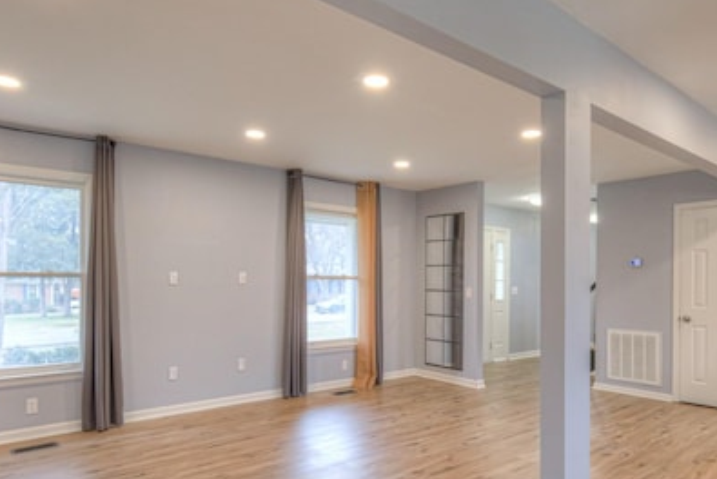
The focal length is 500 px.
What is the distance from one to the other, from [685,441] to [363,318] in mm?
3779

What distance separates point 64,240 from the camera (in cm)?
481

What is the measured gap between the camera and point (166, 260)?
5.19 metres

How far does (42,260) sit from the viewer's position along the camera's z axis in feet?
15.4

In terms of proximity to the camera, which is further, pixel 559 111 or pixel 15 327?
pixel 15 327

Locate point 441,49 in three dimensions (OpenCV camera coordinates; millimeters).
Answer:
(333, -728, 2025)

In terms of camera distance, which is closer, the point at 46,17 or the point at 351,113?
the point at 46,17

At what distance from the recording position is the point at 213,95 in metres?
3.67

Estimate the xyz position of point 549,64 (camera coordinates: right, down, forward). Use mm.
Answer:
(860, -773, 2293)

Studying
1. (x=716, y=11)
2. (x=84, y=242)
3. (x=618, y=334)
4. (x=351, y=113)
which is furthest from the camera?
(x=618, y=334)

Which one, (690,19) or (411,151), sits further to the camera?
(411,151)

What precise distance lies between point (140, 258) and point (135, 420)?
1561 millimetres

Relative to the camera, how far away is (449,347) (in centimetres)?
680

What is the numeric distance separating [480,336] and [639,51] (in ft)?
14.0

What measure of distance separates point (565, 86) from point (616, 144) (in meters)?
2.49

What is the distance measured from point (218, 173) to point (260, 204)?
22.0 inches

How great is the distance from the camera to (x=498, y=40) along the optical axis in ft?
6.79

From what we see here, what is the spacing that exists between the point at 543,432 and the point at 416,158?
139 inches

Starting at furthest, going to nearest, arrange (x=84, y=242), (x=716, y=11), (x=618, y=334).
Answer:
(x=618, y=334) → (x=84, y=242) → (x=716, y=11)

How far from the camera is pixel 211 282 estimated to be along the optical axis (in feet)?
17.9

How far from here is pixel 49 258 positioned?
15.5 feet

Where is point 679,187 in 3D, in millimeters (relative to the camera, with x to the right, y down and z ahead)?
(3632, -568, 5559)

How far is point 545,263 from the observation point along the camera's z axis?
2397mm
